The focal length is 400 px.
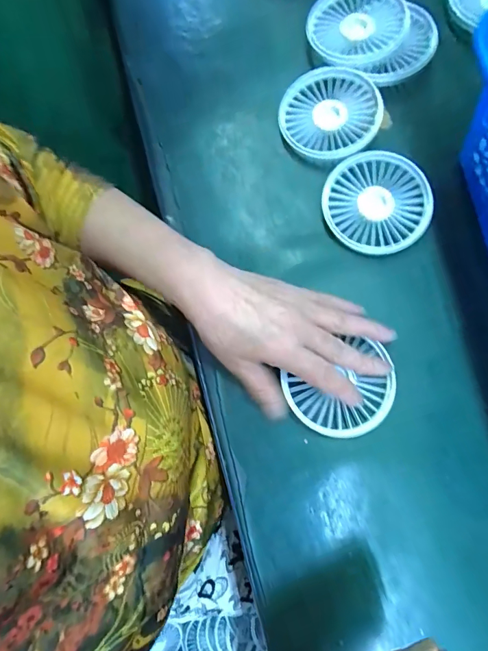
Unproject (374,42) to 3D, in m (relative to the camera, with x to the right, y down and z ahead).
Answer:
(0.121, -0.261, 0.366)

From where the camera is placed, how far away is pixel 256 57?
15.37 inches

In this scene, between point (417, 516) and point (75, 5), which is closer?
point (417, 516)

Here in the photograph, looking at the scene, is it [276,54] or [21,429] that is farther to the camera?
[276,54]

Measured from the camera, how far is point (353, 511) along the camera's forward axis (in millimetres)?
304

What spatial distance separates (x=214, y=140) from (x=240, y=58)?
98 millimetres

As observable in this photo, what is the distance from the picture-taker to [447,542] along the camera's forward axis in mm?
299

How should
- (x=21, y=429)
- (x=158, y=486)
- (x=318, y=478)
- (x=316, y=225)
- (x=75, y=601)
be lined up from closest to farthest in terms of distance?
(x=21, y=429) → (x=75, y=601) → (x=158, y=486) → (x=318, y=478) → (x=316, y=225)

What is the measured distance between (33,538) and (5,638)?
40 millimetres

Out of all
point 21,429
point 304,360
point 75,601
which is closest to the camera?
point 21,429

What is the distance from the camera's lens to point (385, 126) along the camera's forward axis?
1.186 ft

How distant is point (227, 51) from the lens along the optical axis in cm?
40.0

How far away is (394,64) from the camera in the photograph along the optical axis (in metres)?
0.369

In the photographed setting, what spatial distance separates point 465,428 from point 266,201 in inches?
9.88

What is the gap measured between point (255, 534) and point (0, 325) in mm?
237

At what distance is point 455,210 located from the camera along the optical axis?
0.365 m

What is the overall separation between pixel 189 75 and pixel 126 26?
0.080 metres

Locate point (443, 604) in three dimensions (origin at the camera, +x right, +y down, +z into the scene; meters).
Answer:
(0.145, 0.203, 0.288)

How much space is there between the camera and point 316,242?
35.0 cm

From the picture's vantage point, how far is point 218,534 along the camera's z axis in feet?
1.592

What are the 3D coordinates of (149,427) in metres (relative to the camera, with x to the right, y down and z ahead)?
(-0.054, 0.058, 0.227)

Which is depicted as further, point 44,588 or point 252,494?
point 252,494

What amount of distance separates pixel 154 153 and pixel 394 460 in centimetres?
34.3
